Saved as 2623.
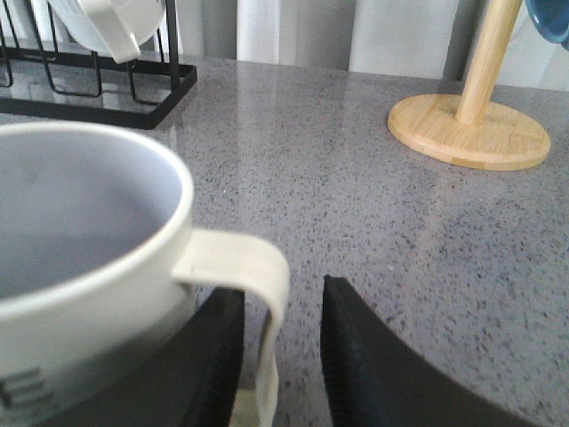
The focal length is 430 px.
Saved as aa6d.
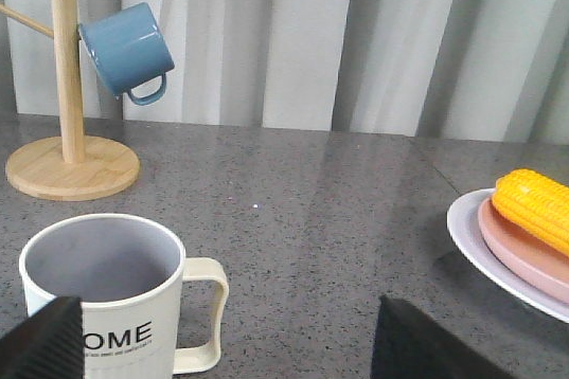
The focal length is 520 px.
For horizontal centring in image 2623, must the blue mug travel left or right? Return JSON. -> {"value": "left"}
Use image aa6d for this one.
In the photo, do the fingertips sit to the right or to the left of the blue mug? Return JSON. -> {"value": "right"}
